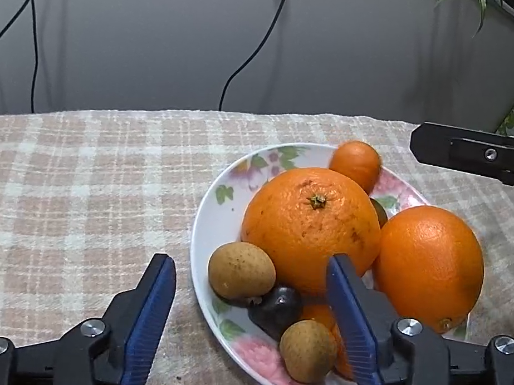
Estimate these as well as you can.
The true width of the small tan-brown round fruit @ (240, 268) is 2.9 cm.
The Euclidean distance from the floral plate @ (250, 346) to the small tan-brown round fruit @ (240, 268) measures 3.6 cm.
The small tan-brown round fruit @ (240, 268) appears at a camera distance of 14.1 cm.
